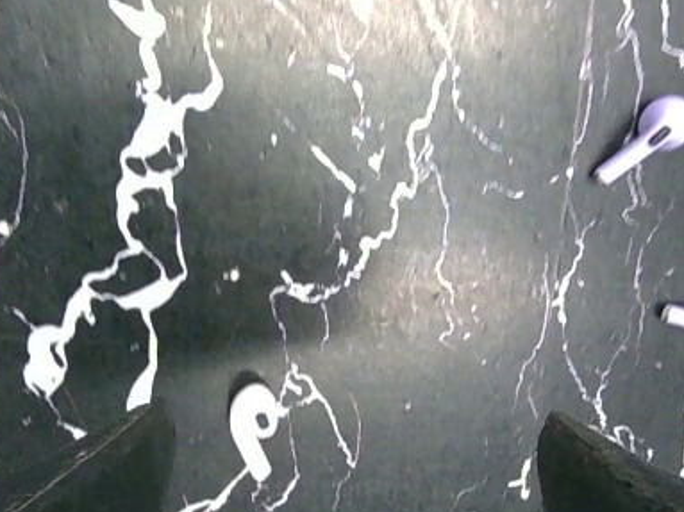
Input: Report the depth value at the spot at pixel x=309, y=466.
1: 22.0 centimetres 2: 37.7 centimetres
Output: 1
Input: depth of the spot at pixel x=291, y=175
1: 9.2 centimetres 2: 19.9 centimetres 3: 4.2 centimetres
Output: 2
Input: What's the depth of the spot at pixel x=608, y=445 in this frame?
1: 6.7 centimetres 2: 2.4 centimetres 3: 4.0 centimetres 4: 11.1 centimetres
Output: 4
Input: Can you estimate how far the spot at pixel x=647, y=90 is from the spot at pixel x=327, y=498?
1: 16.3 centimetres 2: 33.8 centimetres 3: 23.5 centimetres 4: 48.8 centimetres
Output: 1
